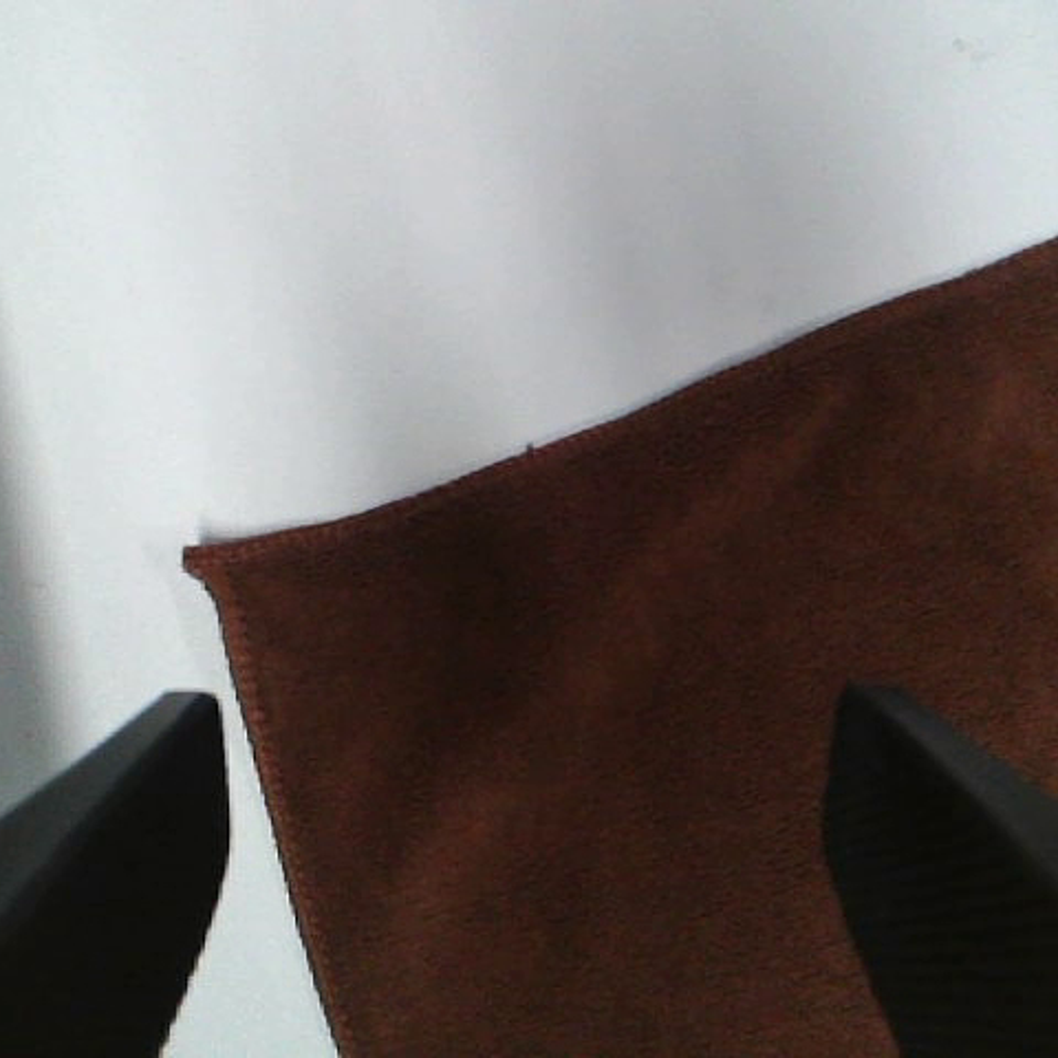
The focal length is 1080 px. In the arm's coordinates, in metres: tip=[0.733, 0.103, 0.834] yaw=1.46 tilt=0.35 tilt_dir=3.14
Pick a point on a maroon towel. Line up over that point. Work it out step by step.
Maroon towel: at (541, 684)
Spot straight below the gripper: (534, 625)
Gap right in the image ≈ 0.001 m
Gap up in the image ≈ -0.013 m
Image right, in the arm's axes = (cos(yaw), sin(yaw)) = (cos(1.46), sin(1.46)) = (0.111, 0.994)
Image up, in the arm's axes = (-sin(yaw), cos(yaw)) = (-0.994, 0.111)
Move = gap right × image right + gap up × image up = 0.001 × (0.111, 0.994) + (-0.013) × (-0.994, 0.111) = (0.013, 0.000) m
Goal = tip + move = (0.733, 0.103) + (0.013, 0.000) = (0.746, 0.103) m
Length of the move = √(0.013² + 0.000²) = 0.013 m
Lined up before moving (within 0.02 m)? 0.013 < 0.02, so yes
